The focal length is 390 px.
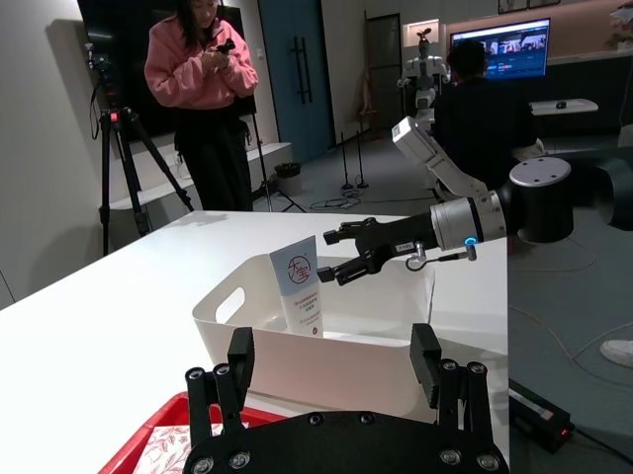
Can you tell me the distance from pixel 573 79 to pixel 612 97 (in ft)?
1.378

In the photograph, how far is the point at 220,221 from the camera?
47.29 inches

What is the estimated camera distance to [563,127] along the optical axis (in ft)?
13.886

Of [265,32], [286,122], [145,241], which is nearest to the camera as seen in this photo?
[145,241]

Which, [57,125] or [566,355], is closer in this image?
[566,355]

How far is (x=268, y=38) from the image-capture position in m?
3.719

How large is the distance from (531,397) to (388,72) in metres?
5.006

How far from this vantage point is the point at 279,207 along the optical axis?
321.4 centimetres

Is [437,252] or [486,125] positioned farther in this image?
[486,125]

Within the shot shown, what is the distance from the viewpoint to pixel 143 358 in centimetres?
61.6

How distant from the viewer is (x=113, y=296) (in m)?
0.822

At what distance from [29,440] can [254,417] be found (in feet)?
1.068

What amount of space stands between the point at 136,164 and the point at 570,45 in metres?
4.513

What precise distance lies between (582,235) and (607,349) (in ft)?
3.935

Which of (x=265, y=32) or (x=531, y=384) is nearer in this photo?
(x=531, y=384)

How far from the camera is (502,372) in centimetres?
50.3

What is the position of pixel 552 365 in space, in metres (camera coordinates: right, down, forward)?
(0.861, 0.494, 1.418)

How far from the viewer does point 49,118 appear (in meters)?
2.156

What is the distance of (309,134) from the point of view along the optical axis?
4541 millimetres

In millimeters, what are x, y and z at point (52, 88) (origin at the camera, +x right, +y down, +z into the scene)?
(-1481, -802, 2157)

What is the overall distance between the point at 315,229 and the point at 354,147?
4247 mm

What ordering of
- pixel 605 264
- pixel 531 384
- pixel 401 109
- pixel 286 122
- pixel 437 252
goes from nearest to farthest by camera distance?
pixel 437 252 < pixel 531 384 < pixel 605 264 < pixel 286 122 < pixel 401 109

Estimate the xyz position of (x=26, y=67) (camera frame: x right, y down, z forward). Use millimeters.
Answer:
(-1541, -867, 2040)
